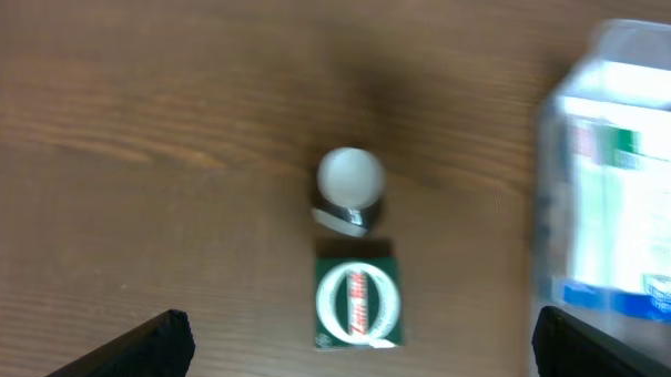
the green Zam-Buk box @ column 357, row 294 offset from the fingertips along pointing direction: 132 mm.
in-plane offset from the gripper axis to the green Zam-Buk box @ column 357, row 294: Right by 3 mm, down by 103 mm.
